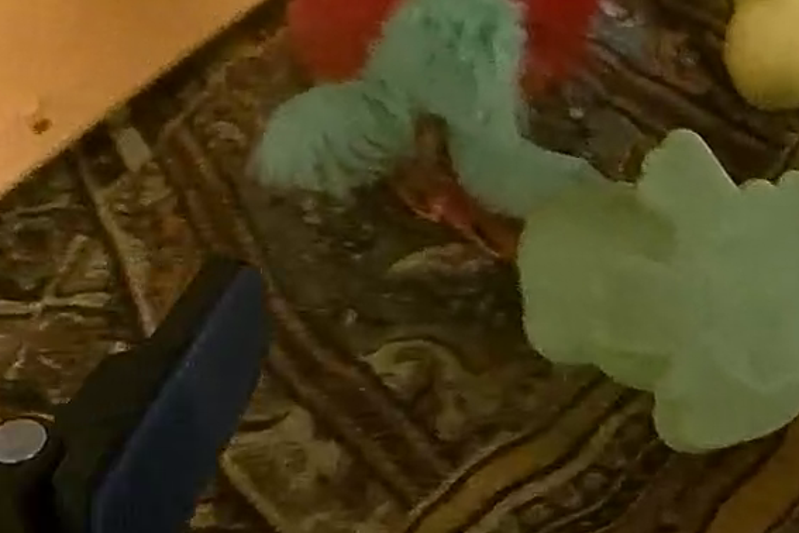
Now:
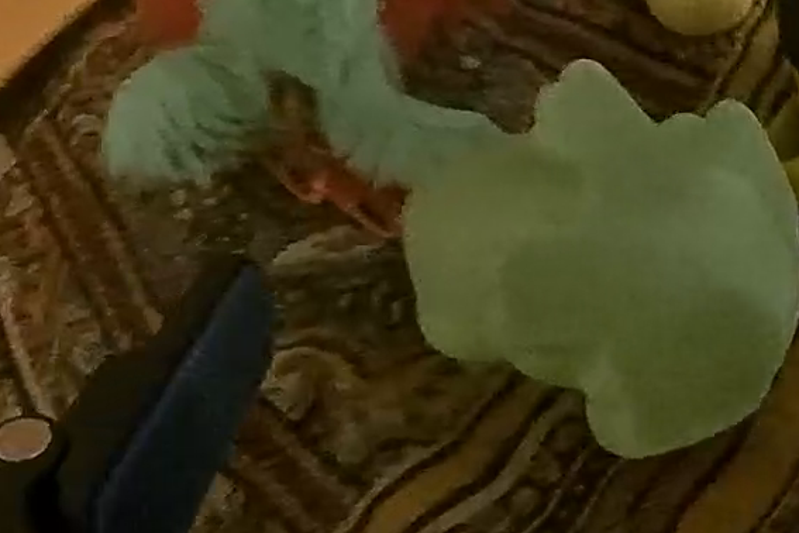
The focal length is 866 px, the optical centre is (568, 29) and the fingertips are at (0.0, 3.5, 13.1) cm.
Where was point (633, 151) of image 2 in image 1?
[715, 206]
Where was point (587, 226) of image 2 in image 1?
[672, 263]
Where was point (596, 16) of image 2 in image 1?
[687, 84]
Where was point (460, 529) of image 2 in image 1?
[537, 500]
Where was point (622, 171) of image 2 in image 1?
[705, 221]
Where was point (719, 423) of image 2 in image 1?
[765, 429]
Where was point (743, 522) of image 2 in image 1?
[769, 516]
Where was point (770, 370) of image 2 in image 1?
out of view
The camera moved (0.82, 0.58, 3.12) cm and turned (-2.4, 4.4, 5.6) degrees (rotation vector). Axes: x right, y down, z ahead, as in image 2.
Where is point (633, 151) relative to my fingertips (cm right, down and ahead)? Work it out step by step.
Same point in image 1: (715, 206)
Lens distortion: too large to triangulate
Depth ≈ 12.1 cm
Right of the camera = (x − centre x) × depth / focal length = (633 − 568) × 12.1 / 866 = 0.9 cm
Down from the camera = (y − centre y) × depth / focal length = (151 − 29) × 12.1 / 866 = 1.7 cm
From the fingertips = (right, down, depth) − fingertips = (0.9, 1.7, 12.1) − (0.0, 3.5, 13.1) = (0.9, -1.8, -1.0) cm
Would closing now pinch that exact spot? no
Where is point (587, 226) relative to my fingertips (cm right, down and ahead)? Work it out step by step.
Same point in image 1: (672, 263)
Lens distortion: too large to triangulate
Depth ≈ 11.2 cm
Right of the camera = (x − centre x) × depth / focal length = (587 − 568) × 11.2 / 866 = 0.2 cm
Down from the camera = (y − centre y) × depth / focal length = (226 − 29) × 11.2 / 866 = 2.5 cm
From the fingertips = (right, down, depth) − fingertips = (0.2, 2.5, 11.2) − (0.0, 3.5, 13.1) = (0.2, -1.0, -1.9) cm
Would closing now pinch that exact spot? maybe
